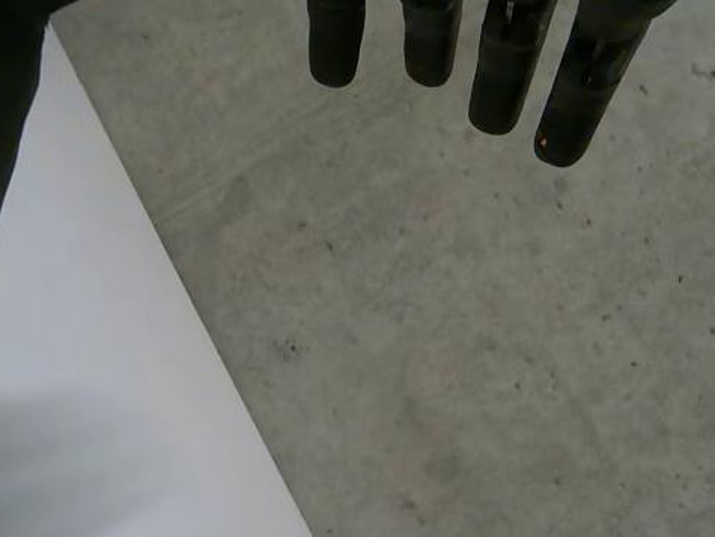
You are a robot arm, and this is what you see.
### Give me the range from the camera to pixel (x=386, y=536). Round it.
Maybe 60 cm.

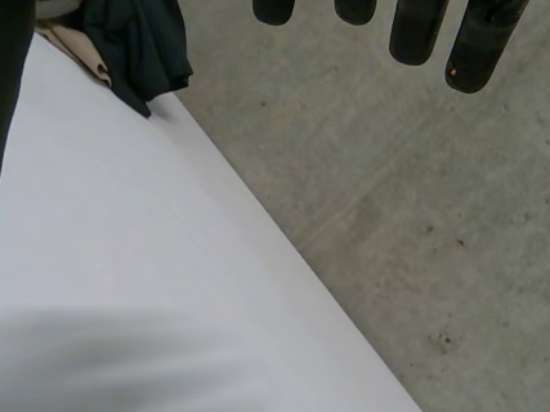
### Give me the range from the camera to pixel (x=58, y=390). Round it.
Maybe 21 cm.

